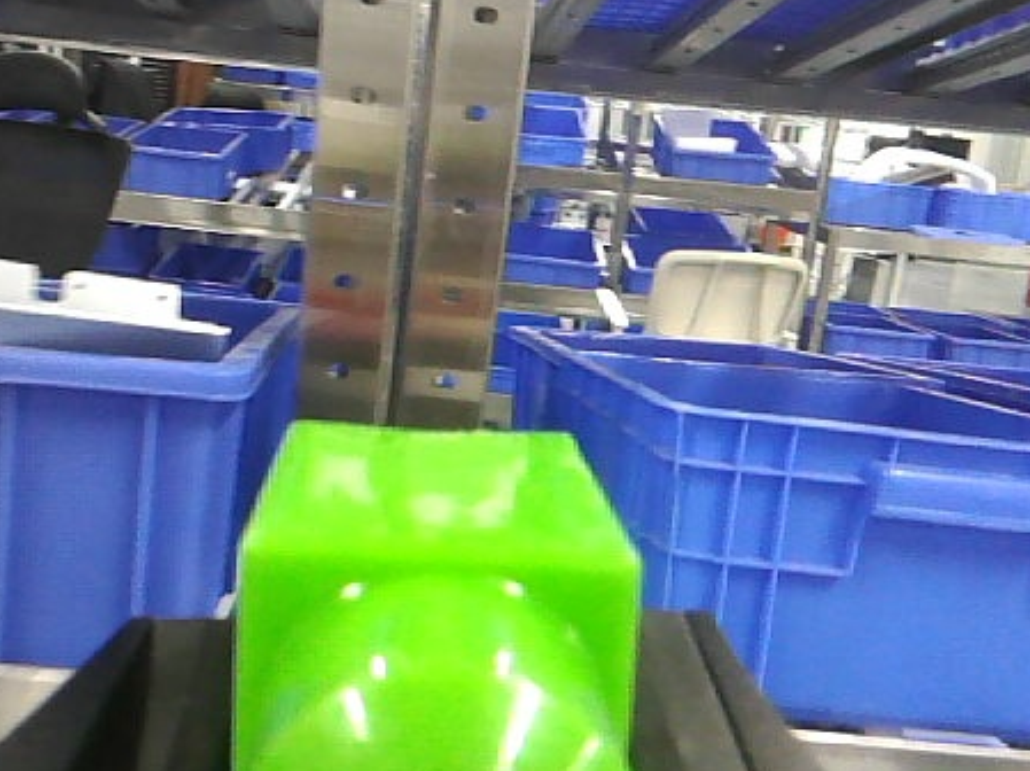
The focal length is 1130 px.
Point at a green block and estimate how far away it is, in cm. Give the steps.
Position in the image: (439, 602)
Endpoints: (235, 695), (634, 695)
Apparent span = 634 - 235 = 399 px
Real span ≈ 3.0 cm
Depth = focal length * real span / apparent span = 1130 * 3.0 / 399 = 8.5 cm
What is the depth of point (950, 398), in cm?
88.0
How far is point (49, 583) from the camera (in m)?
0.52
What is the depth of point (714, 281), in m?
2.78
